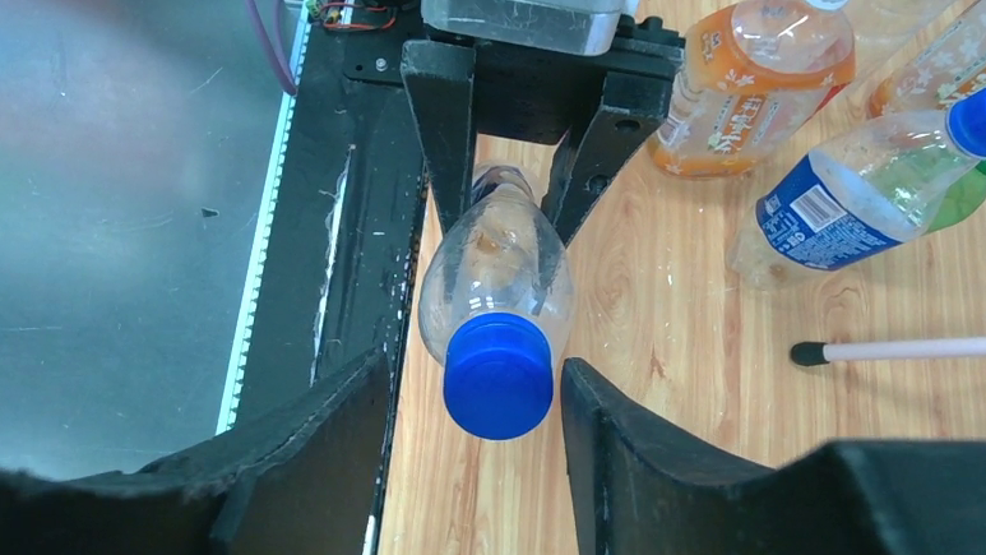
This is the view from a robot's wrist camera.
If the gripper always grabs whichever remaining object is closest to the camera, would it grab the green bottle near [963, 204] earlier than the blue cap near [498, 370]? No
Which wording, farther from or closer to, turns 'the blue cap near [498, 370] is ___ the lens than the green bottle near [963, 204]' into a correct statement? Closer to
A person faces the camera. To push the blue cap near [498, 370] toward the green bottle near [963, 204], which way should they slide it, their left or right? Left
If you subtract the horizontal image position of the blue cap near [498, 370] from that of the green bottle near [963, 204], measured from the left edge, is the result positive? Yes
